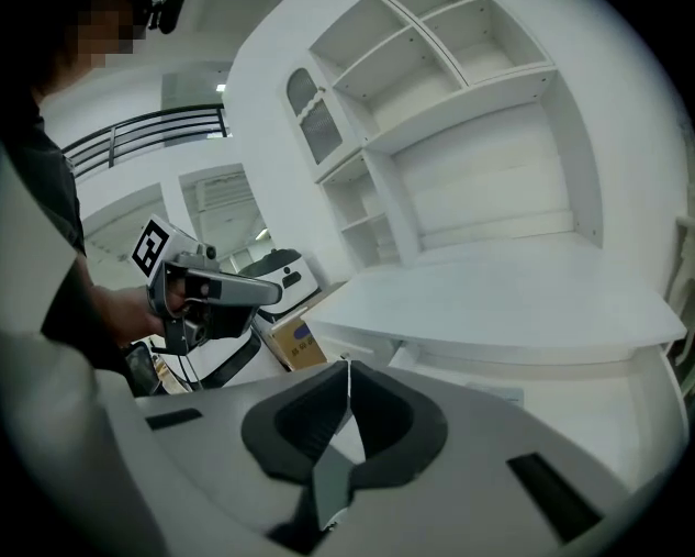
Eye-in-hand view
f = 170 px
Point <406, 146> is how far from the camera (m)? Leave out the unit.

0.615

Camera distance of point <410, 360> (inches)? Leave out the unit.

14.1

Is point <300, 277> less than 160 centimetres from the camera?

Yes.

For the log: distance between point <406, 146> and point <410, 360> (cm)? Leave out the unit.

84.6

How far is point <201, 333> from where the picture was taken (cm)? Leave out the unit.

16.1

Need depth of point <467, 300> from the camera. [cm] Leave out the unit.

32.7

